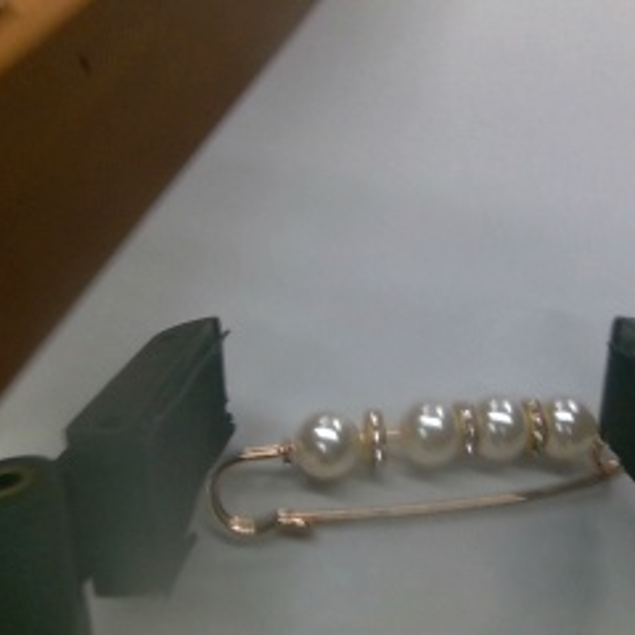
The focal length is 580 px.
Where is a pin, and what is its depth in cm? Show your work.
Pixel: (501, 429)
Edge pixels: (407, 416), (419, 514)
Size in the image = √((419 - 407)² + (514 - 416)²) = 99 px
Actual size ≈ 1.8 cm
Depth = focal length · actual size / size in the image = 580 · 1.8 / 99 = 10.5 cm
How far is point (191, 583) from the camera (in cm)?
9.5
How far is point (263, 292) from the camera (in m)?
0.126
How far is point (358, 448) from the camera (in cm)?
10.3
